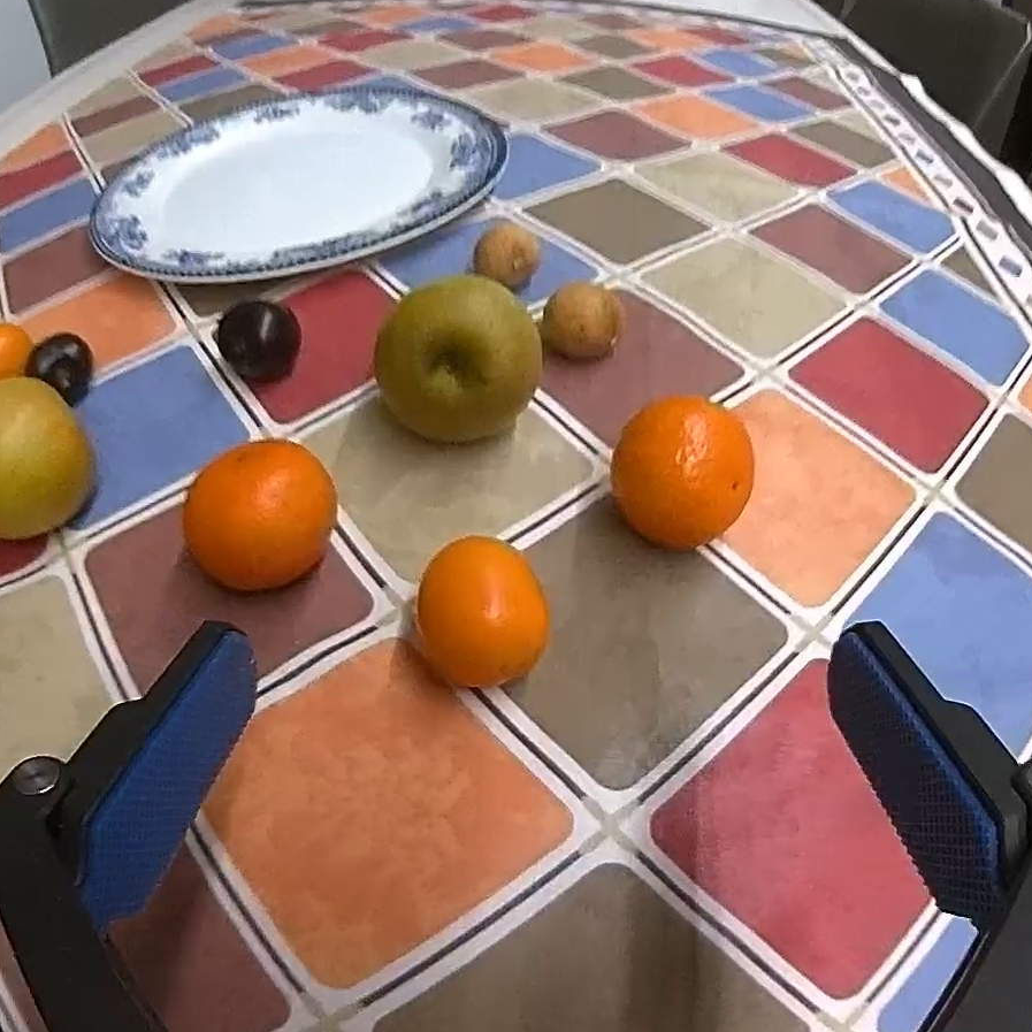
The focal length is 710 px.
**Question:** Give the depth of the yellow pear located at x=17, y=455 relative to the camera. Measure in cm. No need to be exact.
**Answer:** Estimated at 15 centimetres.

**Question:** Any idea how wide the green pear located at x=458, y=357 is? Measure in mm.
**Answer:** Just about 49 millimetres.

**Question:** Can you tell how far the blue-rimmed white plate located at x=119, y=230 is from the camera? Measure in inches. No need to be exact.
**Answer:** 11 inches from the camera.

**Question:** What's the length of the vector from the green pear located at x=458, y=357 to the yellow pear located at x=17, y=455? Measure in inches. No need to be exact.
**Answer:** Somewhere around 5 inches.

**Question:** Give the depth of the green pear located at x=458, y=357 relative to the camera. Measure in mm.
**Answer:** Estimated at 192 millimetres.

